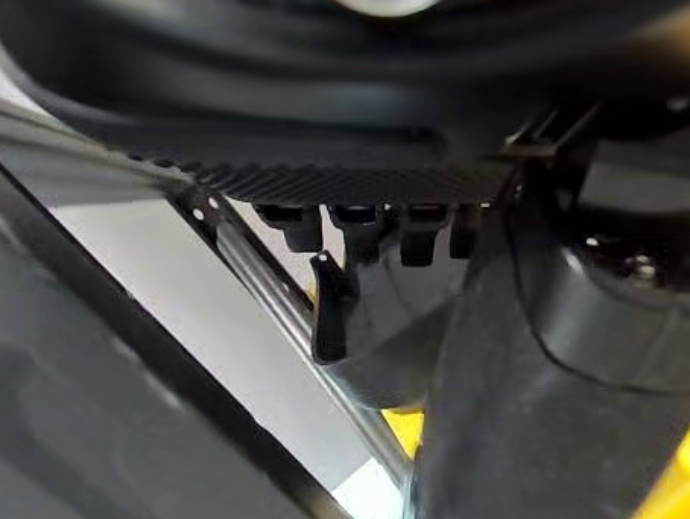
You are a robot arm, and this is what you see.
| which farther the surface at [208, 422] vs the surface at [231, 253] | surface at [231, 253] |
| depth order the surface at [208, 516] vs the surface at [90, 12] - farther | surface at [208, 516] |
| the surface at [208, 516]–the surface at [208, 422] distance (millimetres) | 22 |
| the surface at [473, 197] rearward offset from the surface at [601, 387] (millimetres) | 27 |
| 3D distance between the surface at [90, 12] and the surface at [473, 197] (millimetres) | 62 |
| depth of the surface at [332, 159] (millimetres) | 66 |
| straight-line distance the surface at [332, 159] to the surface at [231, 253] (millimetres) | 560 |
